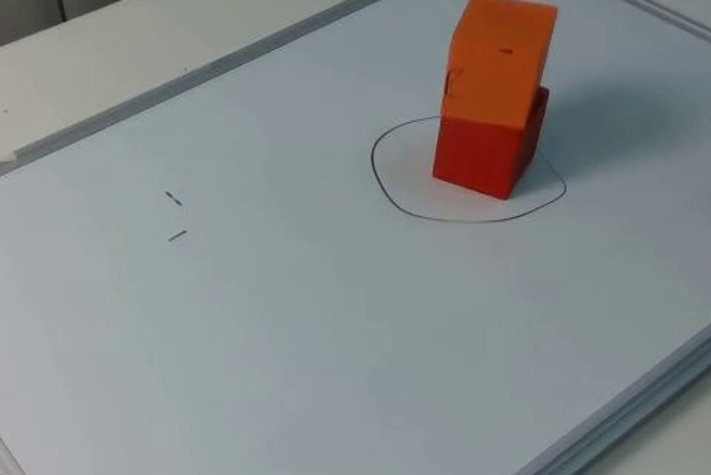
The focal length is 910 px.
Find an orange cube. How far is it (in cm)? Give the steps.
Location: (496, 97)
Opposite edges: (480, 191), (510, 0)
Size in the image = √((510 - 480)² + (191 - 0)²) = 193 px
True size ≈ 11.2 cm
Distance = focal length · true size / size in the image = 910 · 11.2 / 193 = 52.8 cm
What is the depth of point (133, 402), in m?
0.478
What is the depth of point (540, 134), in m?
0.614
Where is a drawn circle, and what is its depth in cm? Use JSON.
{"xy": [402, 152], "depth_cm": 60.4}
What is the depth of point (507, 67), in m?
0.503
